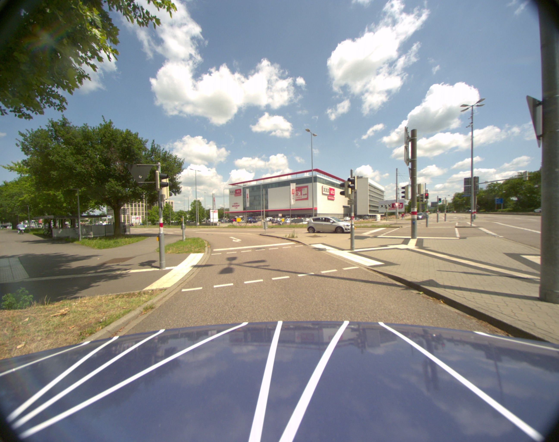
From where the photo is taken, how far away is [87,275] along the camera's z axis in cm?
671

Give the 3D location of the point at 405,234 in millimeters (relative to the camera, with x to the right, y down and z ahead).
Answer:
(9387, 871, 14779)

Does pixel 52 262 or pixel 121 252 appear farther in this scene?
pixel 121 252

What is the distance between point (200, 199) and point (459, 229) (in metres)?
75.2

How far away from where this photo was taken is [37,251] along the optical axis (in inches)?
515

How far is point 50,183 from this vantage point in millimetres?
15795

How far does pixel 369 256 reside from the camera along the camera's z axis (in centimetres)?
802

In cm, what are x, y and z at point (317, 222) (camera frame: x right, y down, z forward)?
(342, -8, 1827)

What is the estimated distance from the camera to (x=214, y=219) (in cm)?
6753

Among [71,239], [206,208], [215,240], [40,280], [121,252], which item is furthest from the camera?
[206,208]

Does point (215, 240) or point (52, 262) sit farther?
point (215, 240)

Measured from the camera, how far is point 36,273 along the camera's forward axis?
23.4 feet

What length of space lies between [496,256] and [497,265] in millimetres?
1403

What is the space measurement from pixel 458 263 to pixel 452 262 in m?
0.16

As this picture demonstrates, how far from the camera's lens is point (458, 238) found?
11874 millimetres

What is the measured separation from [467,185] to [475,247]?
29104 millimetres

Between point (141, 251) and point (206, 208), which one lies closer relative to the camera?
point (141, 251)

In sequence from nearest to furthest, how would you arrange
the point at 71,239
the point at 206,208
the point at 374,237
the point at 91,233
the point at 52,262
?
1. the point at 52,262
2. the point at 374,237
3. the point at 71,239
4. the point at 91,233
5. the point at 206,208

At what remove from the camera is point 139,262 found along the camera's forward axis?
849 cm

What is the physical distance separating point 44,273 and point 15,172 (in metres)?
40.6

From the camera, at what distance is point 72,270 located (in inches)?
298

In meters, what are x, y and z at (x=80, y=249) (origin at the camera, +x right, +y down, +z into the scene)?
(-13.88, 1.82, 13.63)

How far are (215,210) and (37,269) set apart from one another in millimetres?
63871
